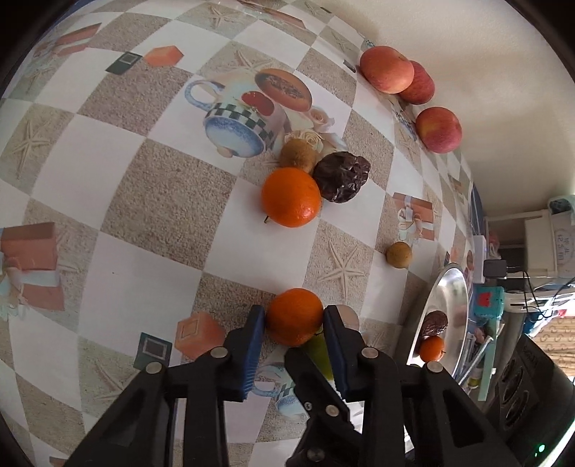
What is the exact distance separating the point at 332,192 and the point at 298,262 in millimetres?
51

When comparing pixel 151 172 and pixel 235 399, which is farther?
pixel 151 172

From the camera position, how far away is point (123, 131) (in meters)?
0.088

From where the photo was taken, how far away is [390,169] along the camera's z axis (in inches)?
7.82

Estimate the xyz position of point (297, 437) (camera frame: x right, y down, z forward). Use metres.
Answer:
(0.006, 0.158, 0.140)

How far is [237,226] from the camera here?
0.413 feet

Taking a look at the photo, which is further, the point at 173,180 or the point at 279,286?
the point at 279,286

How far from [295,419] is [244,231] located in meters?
0.148

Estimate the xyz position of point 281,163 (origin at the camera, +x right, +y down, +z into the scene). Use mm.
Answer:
(-6, -58, 136)

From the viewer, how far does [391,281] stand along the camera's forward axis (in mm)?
200

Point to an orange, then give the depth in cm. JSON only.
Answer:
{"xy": [294, 316], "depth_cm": 11.3}

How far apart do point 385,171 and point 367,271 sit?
101mm

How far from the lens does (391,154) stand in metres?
0.200

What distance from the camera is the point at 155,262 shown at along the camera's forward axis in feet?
0.332

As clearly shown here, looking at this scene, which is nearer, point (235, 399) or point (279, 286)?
point (235, 399)

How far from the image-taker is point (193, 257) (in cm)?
11.2

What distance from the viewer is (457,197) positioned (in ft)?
1.095

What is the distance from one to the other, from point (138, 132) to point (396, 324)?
274 mm
